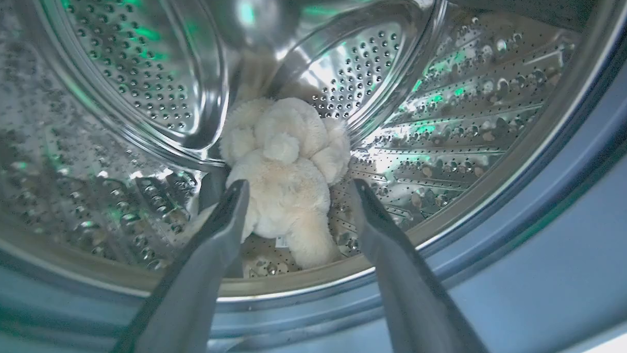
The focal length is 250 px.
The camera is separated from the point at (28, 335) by 9.5 cm.
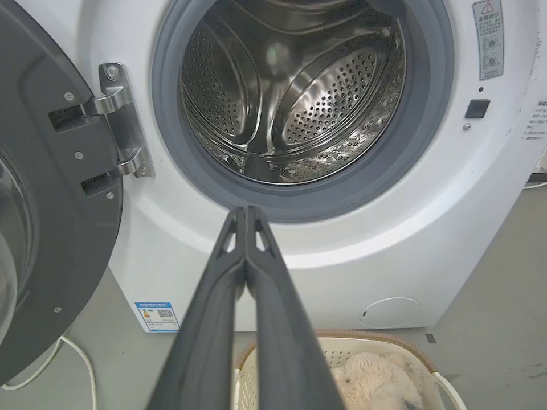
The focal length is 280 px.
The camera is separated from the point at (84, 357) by 54.8 cm.
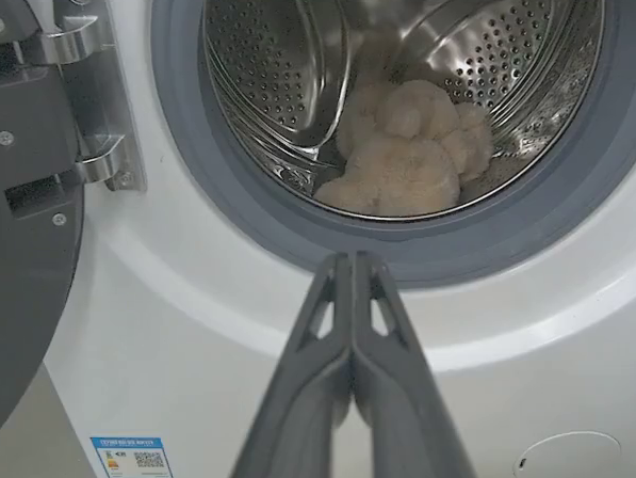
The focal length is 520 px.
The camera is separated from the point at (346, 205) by 57.8 cm.
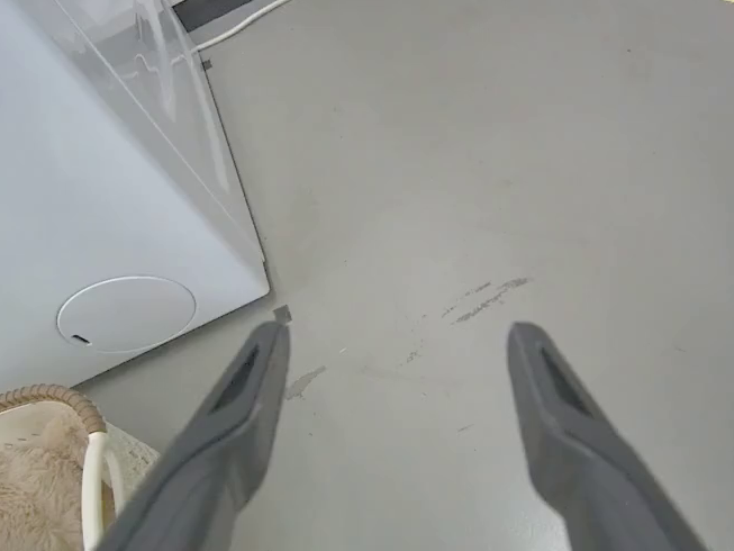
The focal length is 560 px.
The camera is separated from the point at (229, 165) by 65.1 cm.
